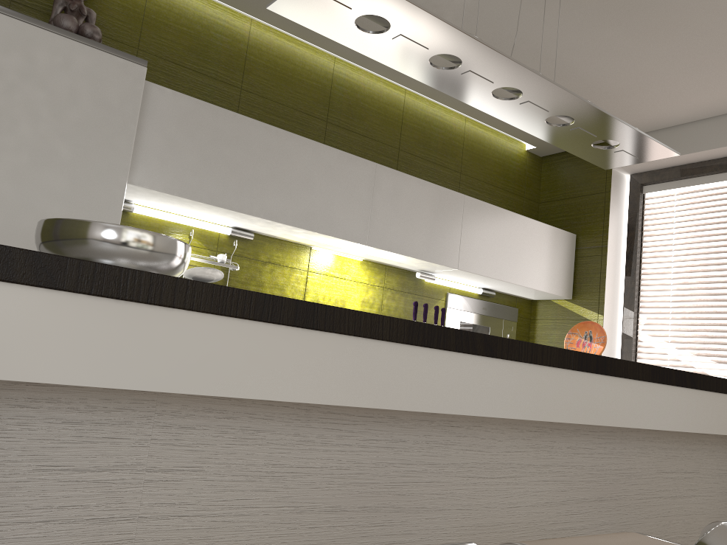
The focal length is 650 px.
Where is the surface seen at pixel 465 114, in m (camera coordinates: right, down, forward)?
(0.64, -0.99, 4.10)

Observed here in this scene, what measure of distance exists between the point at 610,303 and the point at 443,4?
2.21 m

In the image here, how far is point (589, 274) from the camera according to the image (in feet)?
13.8

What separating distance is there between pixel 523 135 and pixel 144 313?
367 centimetres

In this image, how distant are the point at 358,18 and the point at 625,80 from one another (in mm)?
1446

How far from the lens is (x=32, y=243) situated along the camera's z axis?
7.26ft

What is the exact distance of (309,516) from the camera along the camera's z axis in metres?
1.49

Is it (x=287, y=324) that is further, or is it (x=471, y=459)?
(x=471, y=459)

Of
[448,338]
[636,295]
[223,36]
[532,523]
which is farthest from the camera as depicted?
[636,295]

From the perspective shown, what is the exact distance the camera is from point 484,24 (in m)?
3.05

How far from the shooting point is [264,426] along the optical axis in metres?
1.44

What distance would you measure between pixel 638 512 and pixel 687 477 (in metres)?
0.36

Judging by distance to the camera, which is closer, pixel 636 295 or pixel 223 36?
pixel 223 36

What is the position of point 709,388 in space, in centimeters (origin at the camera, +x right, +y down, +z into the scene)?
(118, 39, 224)

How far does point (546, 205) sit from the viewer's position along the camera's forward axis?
4586 mm

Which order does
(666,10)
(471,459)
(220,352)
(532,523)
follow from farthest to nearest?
1. (666,10)
2. (532,523)
3. (471,459)
4. (220,352)

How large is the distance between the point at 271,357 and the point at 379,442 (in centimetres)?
53

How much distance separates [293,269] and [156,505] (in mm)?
2148

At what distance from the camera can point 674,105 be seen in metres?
3.66

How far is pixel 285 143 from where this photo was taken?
9.85 ft

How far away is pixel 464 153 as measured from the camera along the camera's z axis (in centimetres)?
420

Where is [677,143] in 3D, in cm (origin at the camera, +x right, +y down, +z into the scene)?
(187, -77, 390)

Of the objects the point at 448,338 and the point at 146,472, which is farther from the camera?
the point at 448,338
